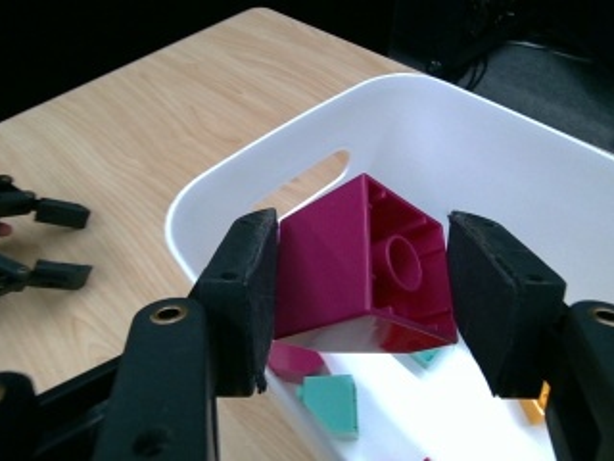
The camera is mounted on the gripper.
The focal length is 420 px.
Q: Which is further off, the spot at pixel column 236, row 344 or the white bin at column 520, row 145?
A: the white bin at column 520, row 145
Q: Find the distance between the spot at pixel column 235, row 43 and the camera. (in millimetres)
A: 599 millimetres
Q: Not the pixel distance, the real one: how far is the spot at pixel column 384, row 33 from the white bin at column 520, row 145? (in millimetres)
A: 1251 millimetres
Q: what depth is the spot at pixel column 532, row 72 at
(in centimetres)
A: 160.2 centimetres
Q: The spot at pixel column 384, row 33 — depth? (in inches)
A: 52.0 inches
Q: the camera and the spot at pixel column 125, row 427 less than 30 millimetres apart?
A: nope
